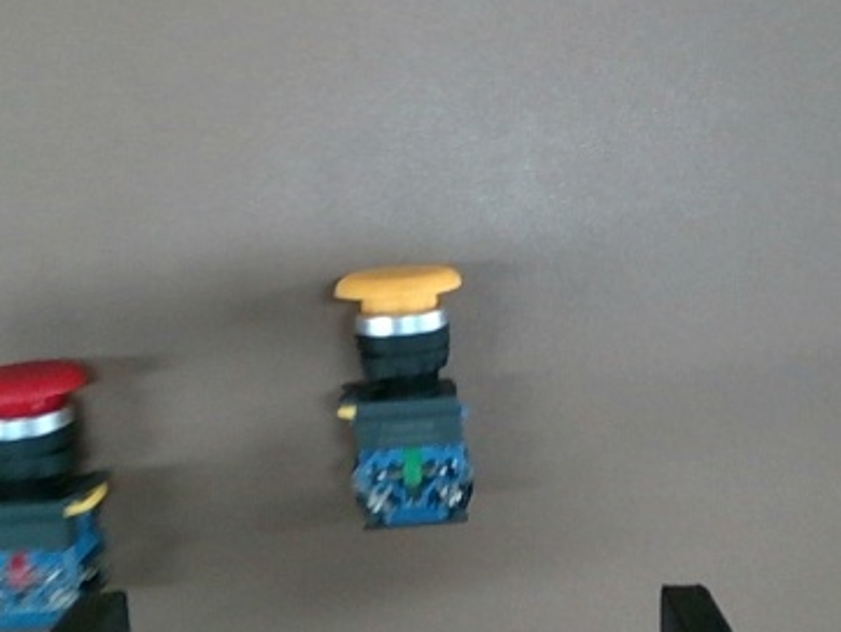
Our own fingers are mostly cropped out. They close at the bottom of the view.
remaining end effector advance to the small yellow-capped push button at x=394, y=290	12.4 cm.
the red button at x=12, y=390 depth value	27.1 cm.
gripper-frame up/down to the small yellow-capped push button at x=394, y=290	4.1 cm up.
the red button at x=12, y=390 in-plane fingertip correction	12.2 cm left, 1.3 cm up.
